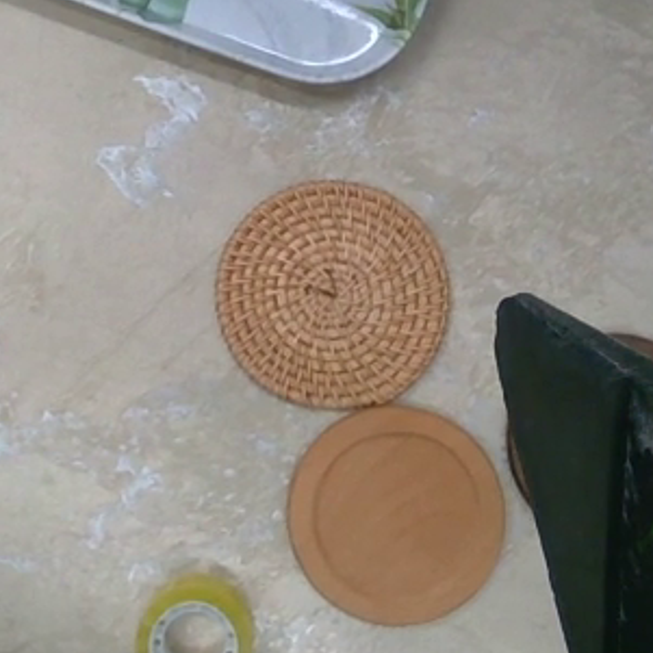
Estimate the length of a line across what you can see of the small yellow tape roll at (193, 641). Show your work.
Physical size ≈ 4.7 cm
Opposite edges: (137, 641), (252, 641)
Size in the image = 252 - 137 = 115 px
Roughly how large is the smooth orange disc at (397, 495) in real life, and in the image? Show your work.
Physical size ≈ 9.0 cm
Opposite edges: (397, 406), (397, 623)
Size in the image = 623 - 406 = 217 px
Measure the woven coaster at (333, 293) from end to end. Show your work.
Physical size ≈ 9.9 cm
Opposite edges: (218, 295), (447, 295)
Size in the image = 447 - 218 = 229 px
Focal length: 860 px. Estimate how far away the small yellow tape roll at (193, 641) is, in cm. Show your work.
Distance from the camera = focal length × physical size / size in the image = 860 × 4.7 / 115 = 35.1 cm
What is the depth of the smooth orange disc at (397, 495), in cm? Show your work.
Distance from the camera = focal length × physical size / size in the image = 860 × 9.0 / 217 = 35.7 cm
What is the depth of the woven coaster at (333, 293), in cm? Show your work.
Distance from the camera = focal length × physical size / size in the image = 860 × 9.9 / 229 = 37.2 cm
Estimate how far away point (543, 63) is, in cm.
37.8
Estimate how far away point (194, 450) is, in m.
0.365
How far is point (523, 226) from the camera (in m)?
0.371
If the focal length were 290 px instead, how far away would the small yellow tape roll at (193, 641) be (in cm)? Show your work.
Distance from the camera = focal length × physical size / size in the image = 290 × 4.7 / 115 = 11.9 cm
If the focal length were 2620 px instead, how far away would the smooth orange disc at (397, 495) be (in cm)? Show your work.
Distance from the camera = focal length × physical size / size in the image = 2620 × 9.0 / 217 = 108.7 cm
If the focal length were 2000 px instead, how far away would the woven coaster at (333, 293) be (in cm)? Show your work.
Distance from the camera = focal length × physical size / size in the image = 2000 × 9.9 / 229 = 86.5 cm
